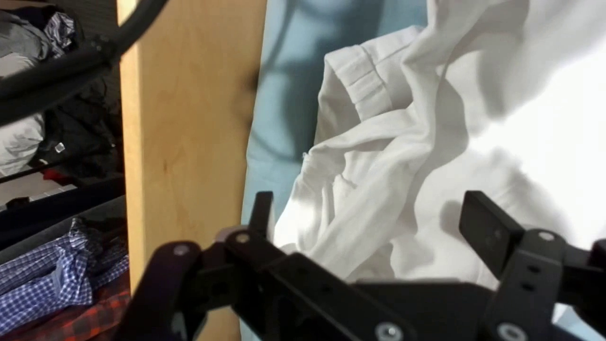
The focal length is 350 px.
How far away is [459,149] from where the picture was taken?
0.272 metres

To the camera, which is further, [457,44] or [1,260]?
[1,260]

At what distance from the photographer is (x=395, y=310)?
0.085 metres

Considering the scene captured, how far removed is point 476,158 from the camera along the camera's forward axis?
269 millimetres

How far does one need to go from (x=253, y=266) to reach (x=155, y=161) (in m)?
0.196

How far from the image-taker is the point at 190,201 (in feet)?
1.045

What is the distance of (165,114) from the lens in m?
0.254

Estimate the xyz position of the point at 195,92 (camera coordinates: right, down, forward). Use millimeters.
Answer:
(-86, -62, 272)

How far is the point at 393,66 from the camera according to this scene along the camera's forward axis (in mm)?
273

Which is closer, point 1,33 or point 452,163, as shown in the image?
point 452,163

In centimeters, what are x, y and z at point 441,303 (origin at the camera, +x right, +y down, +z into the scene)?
(3.5, 3.4, 8.9)

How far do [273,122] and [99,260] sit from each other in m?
0.697

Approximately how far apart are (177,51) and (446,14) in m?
0.189

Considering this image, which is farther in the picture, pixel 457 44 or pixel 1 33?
pixel 1 33

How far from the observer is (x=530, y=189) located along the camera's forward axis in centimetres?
25.8

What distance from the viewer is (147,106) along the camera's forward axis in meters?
0.239

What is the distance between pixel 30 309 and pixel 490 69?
0.847 meters
